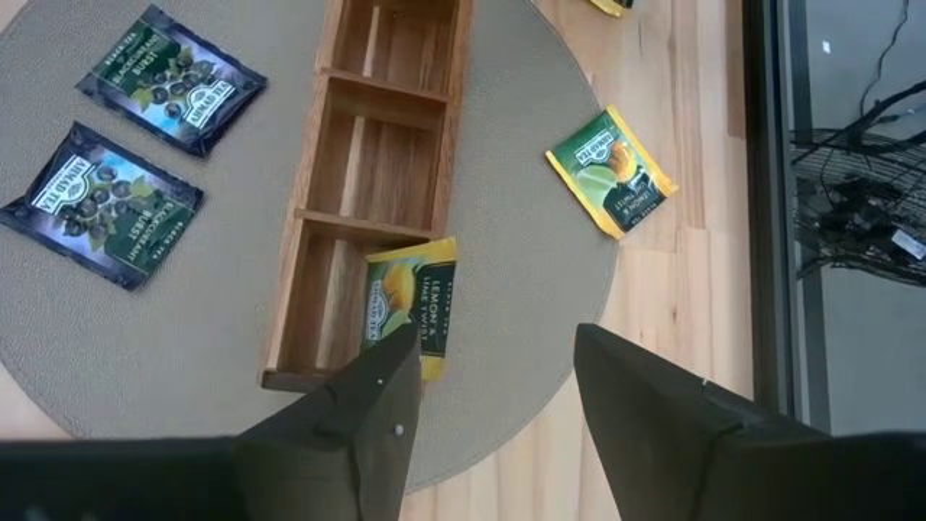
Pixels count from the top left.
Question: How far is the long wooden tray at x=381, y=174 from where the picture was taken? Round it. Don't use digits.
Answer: twenty-eight centimetres

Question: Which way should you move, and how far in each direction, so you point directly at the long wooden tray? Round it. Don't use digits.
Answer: six centimetres to the left; one centimetre up

